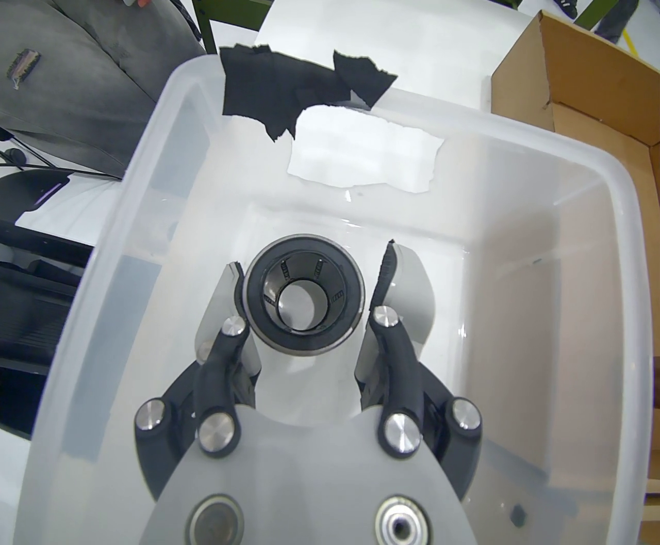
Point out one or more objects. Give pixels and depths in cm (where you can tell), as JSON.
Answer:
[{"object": "torn white label", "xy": [361, 149], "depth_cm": 12.1}, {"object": "bin", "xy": [617, 207]}, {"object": "linear bearing", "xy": [260, 309]}]

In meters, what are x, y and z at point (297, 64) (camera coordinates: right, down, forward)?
(-0.010, -0.077, 0.092)

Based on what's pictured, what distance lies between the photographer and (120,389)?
0.498 feet

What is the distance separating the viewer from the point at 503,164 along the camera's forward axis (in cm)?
11.1

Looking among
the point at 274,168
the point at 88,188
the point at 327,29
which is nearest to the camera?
the point at 274,168

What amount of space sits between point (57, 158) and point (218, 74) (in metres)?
0.546

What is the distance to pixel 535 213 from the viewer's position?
0.133 metres

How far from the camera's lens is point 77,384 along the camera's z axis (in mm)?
69

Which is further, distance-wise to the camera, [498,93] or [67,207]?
[67,207]

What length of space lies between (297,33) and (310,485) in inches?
13.32

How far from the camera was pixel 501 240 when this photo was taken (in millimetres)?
160

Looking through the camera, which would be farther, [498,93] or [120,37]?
[120,37]

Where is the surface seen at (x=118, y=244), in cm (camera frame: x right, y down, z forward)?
(-6.7, -0.6, 7.8)

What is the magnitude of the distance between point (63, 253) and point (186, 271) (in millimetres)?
484

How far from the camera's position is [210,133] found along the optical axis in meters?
0.121

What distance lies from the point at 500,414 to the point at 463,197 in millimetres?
125

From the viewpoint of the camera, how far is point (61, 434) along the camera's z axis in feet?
0.212

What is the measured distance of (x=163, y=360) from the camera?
0.519 ft
